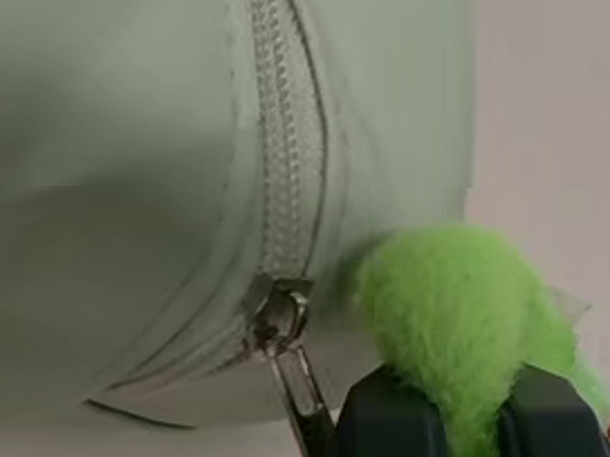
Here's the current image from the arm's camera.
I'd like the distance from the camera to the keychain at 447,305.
83 millimetres
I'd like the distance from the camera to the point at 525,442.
71 millimetres
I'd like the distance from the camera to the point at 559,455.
69 millimetres
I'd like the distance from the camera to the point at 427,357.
81 millimetres
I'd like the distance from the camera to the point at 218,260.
94 millimetres
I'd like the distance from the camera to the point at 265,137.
90 millimetres
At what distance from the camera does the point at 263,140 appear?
90 millimetres
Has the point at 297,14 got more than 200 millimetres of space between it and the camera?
no
